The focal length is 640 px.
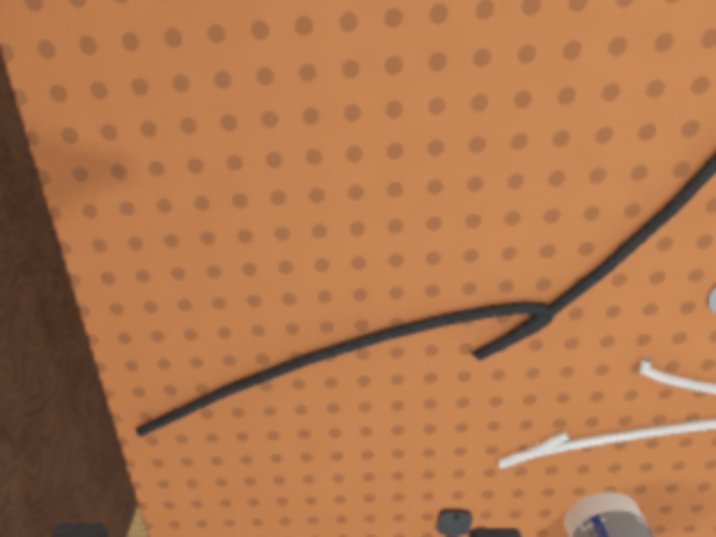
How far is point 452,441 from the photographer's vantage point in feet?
1.264

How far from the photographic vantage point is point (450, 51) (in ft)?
0.937

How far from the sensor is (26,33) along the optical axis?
10.68 inches

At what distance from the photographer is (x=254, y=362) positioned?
13.92 inches

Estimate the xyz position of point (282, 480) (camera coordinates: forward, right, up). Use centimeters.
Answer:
(39.5, -4.9, -13.6)

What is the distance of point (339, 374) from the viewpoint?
36.0cm

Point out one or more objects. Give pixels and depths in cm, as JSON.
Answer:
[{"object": "key", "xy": [452, 526], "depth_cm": 41.4}]

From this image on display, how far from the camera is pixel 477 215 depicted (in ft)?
1.051

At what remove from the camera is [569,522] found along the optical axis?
0.410m

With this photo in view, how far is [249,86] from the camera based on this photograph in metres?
0.287
